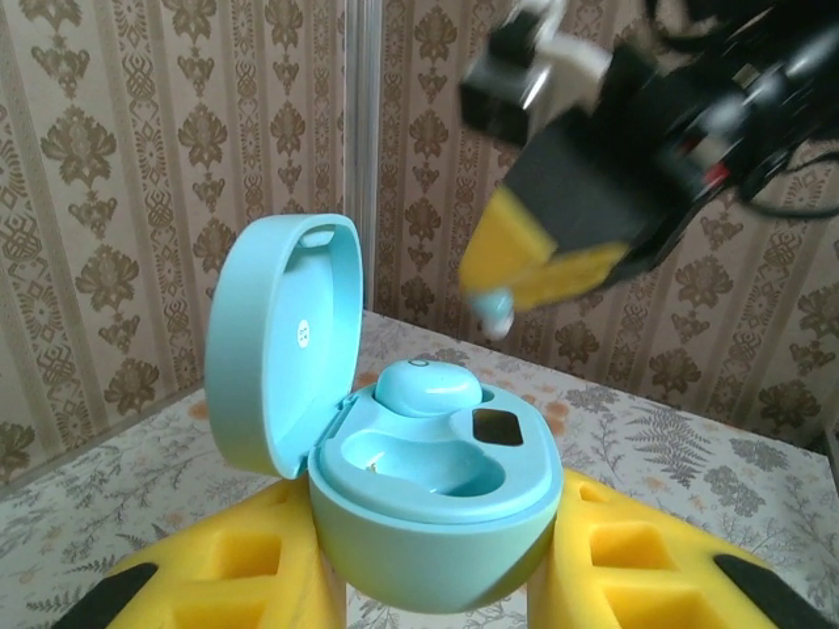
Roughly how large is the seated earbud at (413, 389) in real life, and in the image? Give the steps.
Physical size ≈ 2.1 cm
Endpoints: (375, 389), (480, 389)
Apparent size = 480 − 375 = 105 px
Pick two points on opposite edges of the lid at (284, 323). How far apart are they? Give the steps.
Physical size ≈ 4.3 cm
Endpoints: (272, 475), (293, 215)
Apparent size = √((293 − 272)² + (475 − 215)²) = 261 px
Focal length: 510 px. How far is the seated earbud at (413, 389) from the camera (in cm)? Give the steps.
Distance from the camera = focal length × physical size / apparent size = 510 × 2.1 / 105 = 10.2 cm
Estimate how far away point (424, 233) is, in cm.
84.7
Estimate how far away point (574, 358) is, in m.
0.790
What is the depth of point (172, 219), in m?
0.591
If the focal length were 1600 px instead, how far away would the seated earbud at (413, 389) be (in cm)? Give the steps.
Distance from the camera = focal length × physical size / apparent size = 1600 × 2.1 / 105 = 32.0 cm
